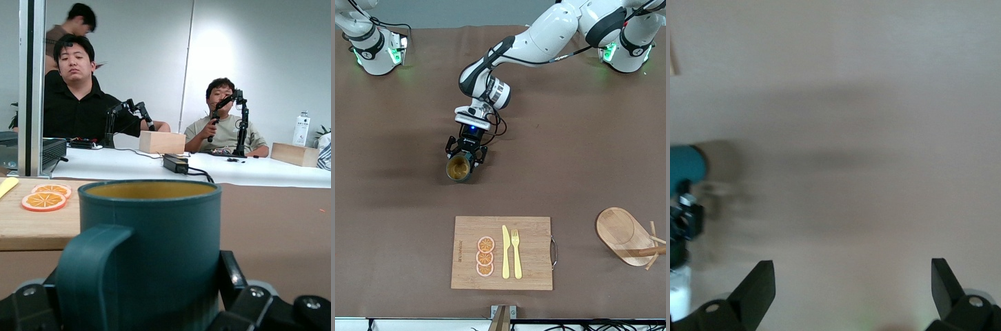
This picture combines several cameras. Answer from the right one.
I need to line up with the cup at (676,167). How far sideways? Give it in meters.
0.292 m to the left
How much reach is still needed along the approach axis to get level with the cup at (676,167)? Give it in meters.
0.259 m
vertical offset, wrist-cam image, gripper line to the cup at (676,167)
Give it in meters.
0.028 m up
